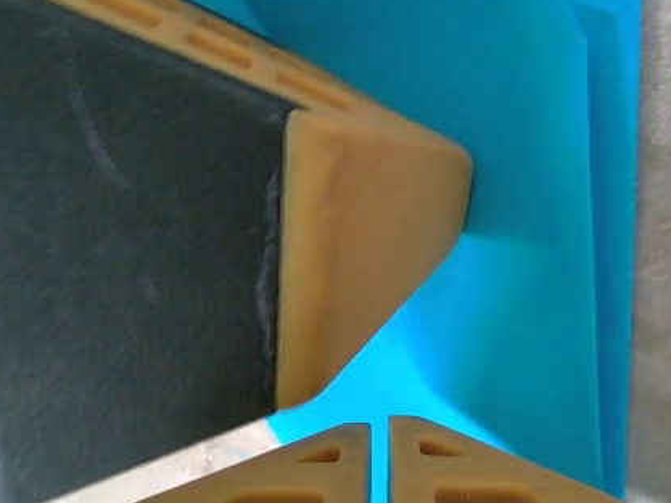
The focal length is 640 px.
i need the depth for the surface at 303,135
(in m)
0.061 m
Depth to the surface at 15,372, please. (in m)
0.064 m
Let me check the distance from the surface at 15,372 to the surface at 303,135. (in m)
0.036 m
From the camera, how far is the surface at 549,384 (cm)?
9.5 cm
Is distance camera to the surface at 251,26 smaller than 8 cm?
No
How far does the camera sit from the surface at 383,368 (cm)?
11.9 cm
